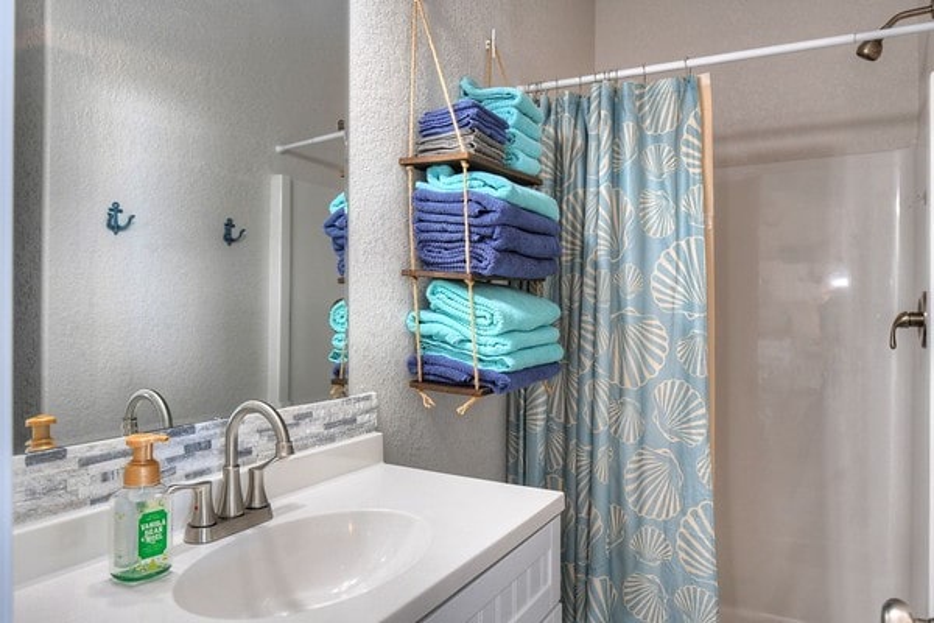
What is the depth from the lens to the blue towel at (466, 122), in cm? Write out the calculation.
Edges: (418, 121), (509, 127)
Physical span across the view ~ 20.5 cm
Span in the image = sqrt((509 - 418)**2 + (127 - 121)**2) = 91 px
Focal length ~ 630 px
Depth = focal length * physical span / span in the image = 630 * 20.5 / 91 = 141.9 cm
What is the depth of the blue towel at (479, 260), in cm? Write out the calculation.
Edges: (418, 252), (558, 271)
Physical span across the view ~ 30.9 cm
Span in the image = sqrt((558 - 418)**2 + (271 - 252)**2) = 141 px
Depth = focal length * physical span / span in the image = 630 * 30.9 / 141 = 138.1 cm
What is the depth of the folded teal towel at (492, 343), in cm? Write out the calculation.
Edges: (405, 322), (560, 341)
Physical span across the view ~ 34.4 cm
Span in the image = sqrt((560 - 405)**2 + (341 - 322)**2) = 156 px
Depth = focal length * physical span / span in the image = 630 * 34.4 / 156 = 138.9 cm
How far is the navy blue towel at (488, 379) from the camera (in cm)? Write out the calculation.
Edges: (406, 366), (555, 376)
Physical span across the view ~ 32.9 cm
Span in the image = sqrt((555 - 406)**2 + (376 - 366)**2) = 149 px
Depth = focal length * physical span / span in the image = 630 * 32.9 / 149 = 139.1 cm
